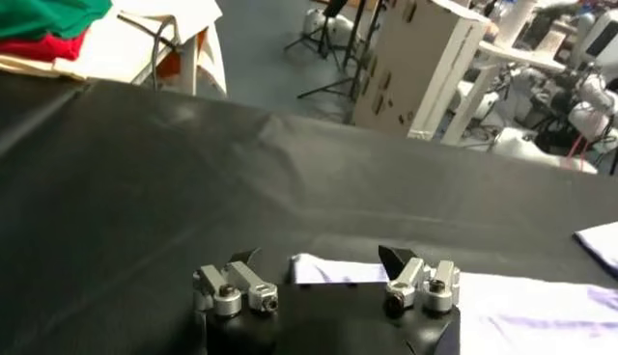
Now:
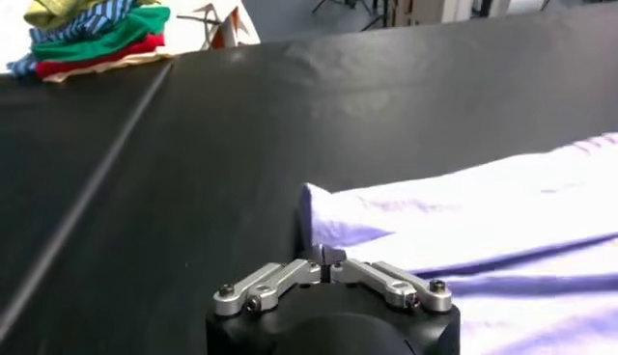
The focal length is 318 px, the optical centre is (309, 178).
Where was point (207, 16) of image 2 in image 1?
[161, 32]
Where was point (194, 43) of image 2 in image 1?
[129, 67]
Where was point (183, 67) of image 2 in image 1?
[94, 104]
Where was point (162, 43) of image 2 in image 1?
[71, 55]
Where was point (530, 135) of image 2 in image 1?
out of view
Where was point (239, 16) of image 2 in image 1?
[207, 38]
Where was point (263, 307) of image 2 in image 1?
moved
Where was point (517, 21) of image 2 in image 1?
[540, 173]
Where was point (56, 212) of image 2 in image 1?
out of view
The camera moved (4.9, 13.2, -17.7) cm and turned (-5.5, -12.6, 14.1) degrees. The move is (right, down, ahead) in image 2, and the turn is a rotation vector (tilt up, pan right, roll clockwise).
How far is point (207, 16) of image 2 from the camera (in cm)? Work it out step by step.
Match in image 1: (161, 32)
Lens distortion: small
Without the rotation = (161, 32) rotated by (5.5, 12.6, -14.1) degrees = (202, 39)
Disparity in y = 39 - 16 = 23 px
Pixels from centre = 39 - 178 = -139 px
Depth = (focal length · move down - pixels from centre · move ahead) / disparity = (318 · 13.2 - (-139) · (-17.7)) / 23 = (4197.6 - 2460.3) / 23 = 1737.3 / 23 = 75.5 cm
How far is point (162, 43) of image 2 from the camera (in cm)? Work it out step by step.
Match in image 1: (71, 55)
Lens distortion: small
Without the rotation = (71, 55) rotated by (5.5, 12.6, -14.1) degrees = (138, 86)
Disparity in y = 86 - 43 = 43 px
Pixels from centre = 86 - 178 = -92 px
Depth = (focal length · move down - pixels from centre · move ahead) / disparity = (318 · 13.2 - (-92) · (-17.7)) / 43 = (4197.6 - 1628.4) / 43 = 2569.2 / 43 = 59.7 cm
